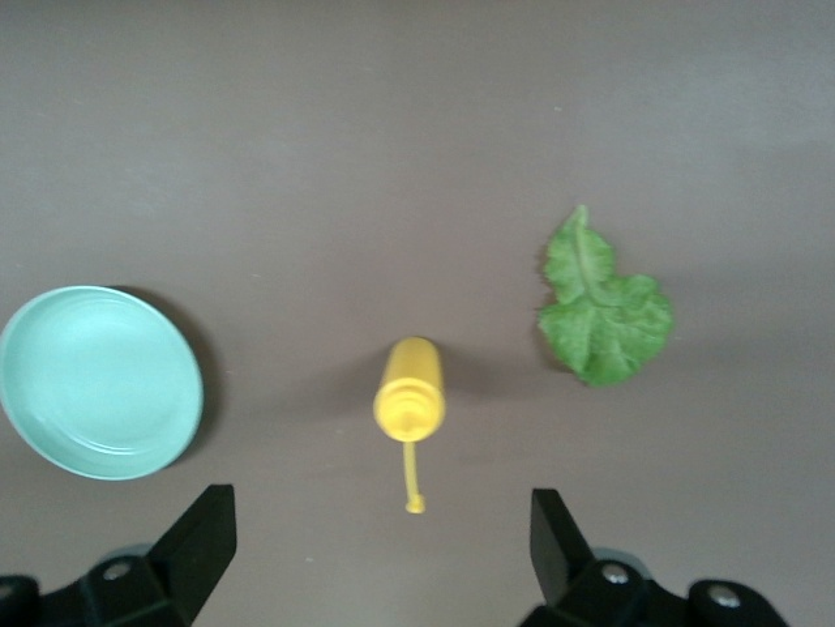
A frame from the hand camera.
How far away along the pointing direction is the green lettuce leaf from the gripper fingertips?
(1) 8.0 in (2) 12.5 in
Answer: 2
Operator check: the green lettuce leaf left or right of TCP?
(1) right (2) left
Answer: 1
